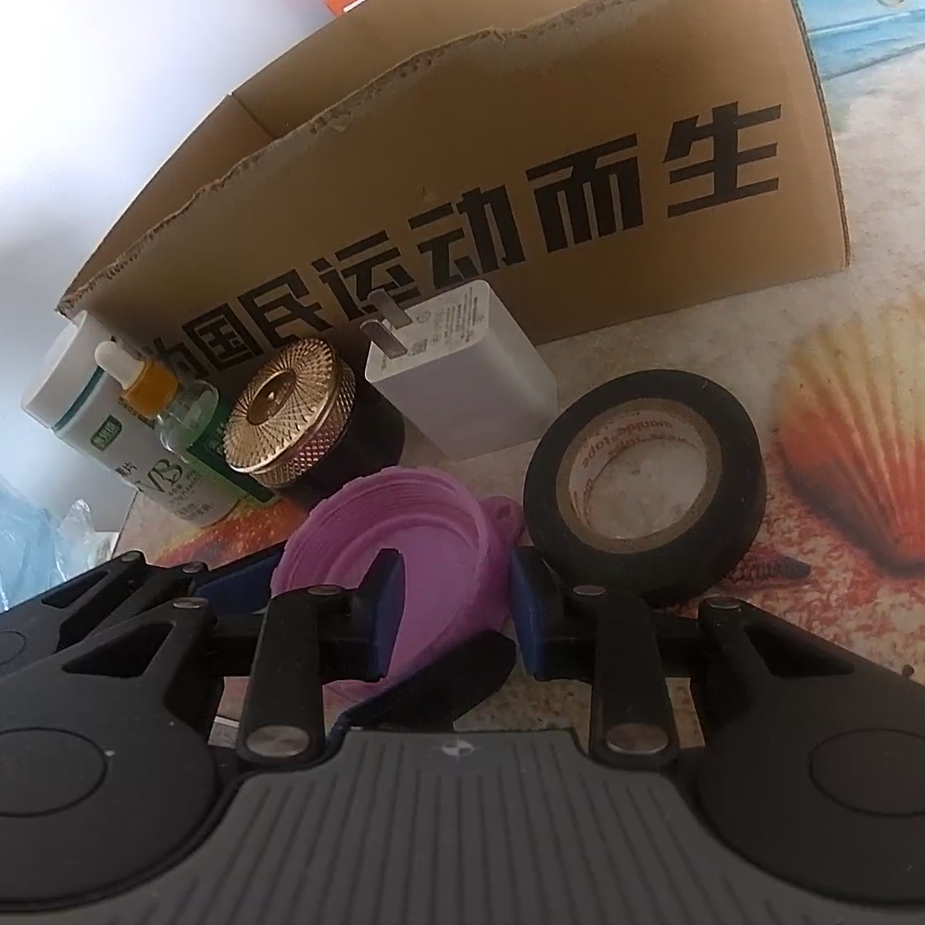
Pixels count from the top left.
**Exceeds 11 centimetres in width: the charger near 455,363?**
no

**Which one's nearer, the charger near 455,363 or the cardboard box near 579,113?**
The cardboard box, it seems.

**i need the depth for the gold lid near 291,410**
Somewhere near 19.7 centimetres.

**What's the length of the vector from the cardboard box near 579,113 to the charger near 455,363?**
About 7.4 centimetres.

